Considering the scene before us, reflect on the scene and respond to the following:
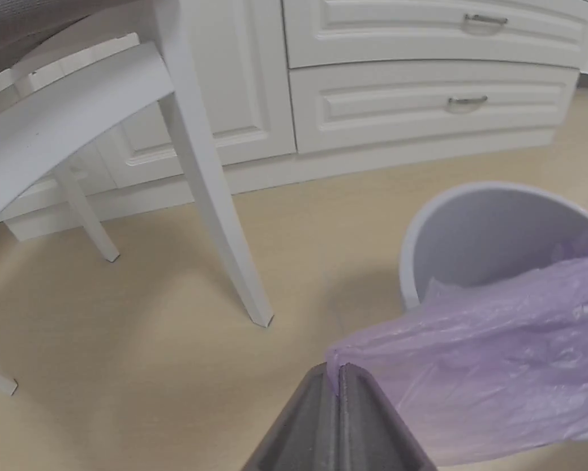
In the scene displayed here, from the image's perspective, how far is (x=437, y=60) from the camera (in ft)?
1.58

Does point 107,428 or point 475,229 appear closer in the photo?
point 475,229

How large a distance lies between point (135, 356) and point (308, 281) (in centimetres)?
30.3

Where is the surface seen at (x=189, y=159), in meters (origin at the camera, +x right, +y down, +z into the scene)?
(-0.088, -0.062, 0.236)

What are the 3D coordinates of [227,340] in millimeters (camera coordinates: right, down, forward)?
(-101, 156, 428)

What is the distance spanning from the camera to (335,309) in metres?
0.44

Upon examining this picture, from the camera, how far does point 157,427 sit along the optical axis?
347 millimetres

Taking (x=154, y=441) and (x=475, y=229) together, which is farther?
(x=154, y=441)

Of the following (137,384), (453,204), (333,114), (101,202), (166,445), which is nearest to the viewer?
(453,204)

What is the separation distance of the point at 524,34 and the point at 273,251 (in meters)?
0.71

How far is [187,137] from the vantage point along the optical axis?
218mm

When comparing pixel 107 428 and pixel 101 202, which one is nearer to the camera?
pixel 107 428

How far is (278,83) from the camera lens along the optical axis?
0.49 metres

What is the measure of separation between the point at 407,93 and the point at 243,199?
422 mm

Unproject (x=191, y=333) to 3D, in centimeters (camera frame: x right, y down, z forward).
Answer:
(-16.2, 15.2, 44.3)

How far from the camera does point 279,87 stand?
0.50 meters

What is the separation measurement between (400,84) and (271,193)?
1.191 feet

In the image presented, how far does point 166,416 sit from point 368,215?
0.48 metres

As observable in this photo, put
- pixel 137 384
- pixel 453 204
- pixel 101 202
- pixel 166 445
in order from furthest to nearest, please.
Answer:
pixel 101 202, pixel 137 384, pixel 166 445, pixel 453 204

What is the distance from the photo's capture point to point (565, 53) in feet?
1.48

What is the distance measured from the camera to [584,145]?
0.67 m

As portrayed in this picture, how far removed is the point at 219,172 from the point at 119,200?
0.50m

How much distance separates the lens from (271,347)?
0.41 meters
